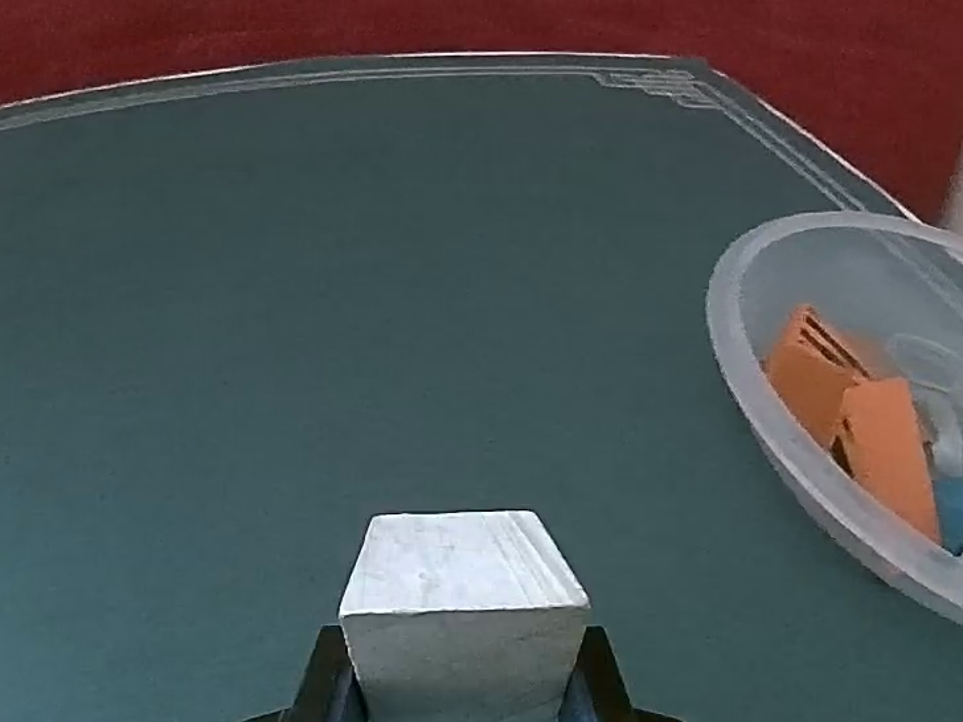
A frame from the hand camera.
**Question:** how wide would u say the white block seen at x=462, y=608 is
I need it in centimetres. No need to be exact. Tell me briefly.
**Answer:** In reality, the white block seen at x=462, y=608 is 3 centimetres wide.

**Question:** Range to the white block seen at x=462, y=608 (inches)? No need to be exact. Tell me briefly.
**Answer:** The camera sees the white block seen at x=462, y=608 at a depth of 4 inches.

